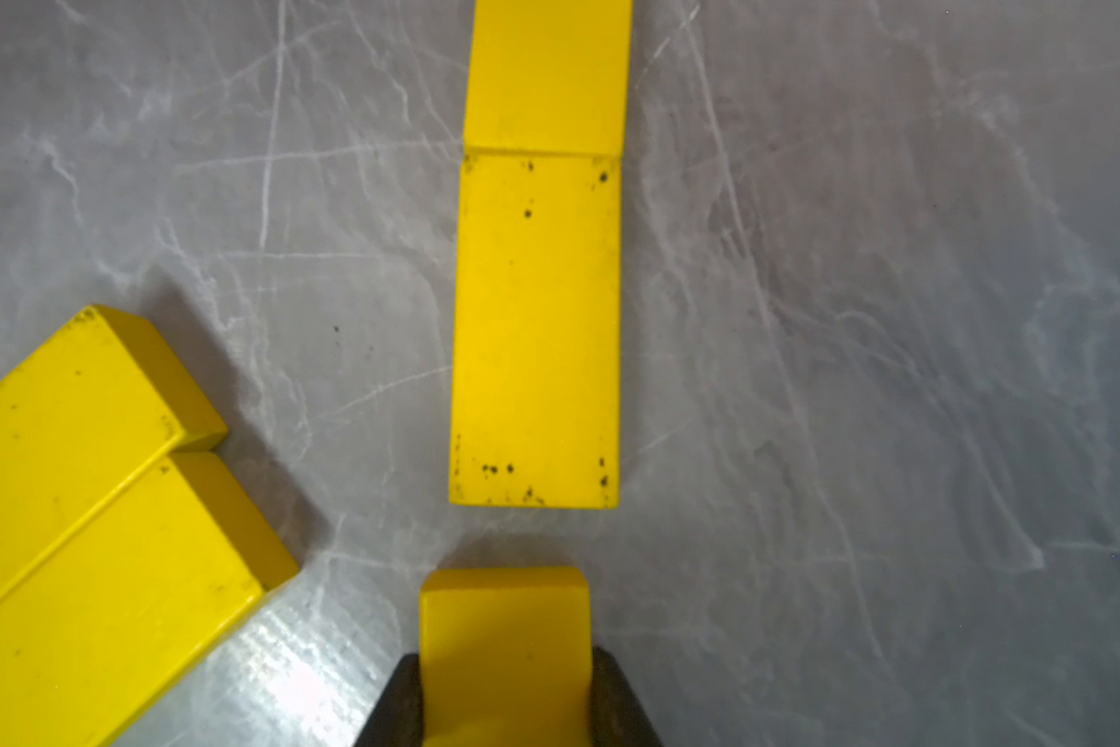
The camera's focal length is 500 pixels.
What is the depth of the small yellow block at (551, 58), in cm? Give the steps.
True span ≈ 3.1 cm
Edge pixels: (471, 53), (627, 63)
Span in the image = √((627 - 471)² + (63 - 53)²) = 156 px
Depth = focal length × true span / span in the image = 500 × 3.1 / 156 = 9.9 cm
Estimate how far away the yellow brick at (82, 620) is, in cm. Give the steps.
True span ≈ 3.1 cm
Edge pixels: (37, 570), (154, 700)
Span in the image = √((154 - 37)² + (700 - 570)²) = 175 px
Depth = focal length × true span / span in the image = 500 × 3.1 / 175 = 8.9 cm
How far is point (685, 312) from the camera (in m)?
0.11
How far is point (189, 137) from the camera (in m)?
0.11
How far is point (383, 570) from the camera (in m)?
0.10
